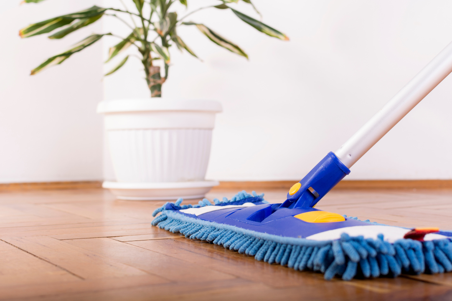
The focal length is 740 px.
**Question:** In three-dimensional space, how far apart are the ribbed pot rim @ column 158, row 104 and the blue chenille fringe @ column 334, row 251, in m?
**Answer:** distance from the ribbed pot rim @ column 158, row 104 to the blue chenille fringe @ column 334, row 251 is roughly 0.739 m

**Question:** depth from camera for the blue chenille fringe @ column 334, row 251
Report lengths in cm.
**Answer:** The distance between the lens and the blue chenille fringe @ column 334, row 251 is 73.2 cm.

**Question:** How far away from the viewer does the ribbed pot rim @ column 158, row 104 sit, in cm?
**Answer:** The ribbed pot rim @ column 158, row 104 lies at roughly 140.1 cm from the camera.

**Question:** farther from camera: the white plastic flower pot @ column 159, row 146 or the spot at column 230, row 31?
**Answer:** Measured from the camera, the farther of the white plastic flower pot @ column 159, row 146 and the spot at column 230, row 31 is the spot at column 230, row 31.

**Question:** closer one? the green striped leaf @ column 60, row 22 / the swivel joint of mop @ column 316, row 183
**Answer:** Of the green striped leaf @ column 60, row 22 and the swivel joint of mop @ column 316, row 183, nearest the camera position is the swivel joint of mop.

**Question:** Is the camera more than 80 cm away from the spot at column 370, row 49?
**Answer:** Yep

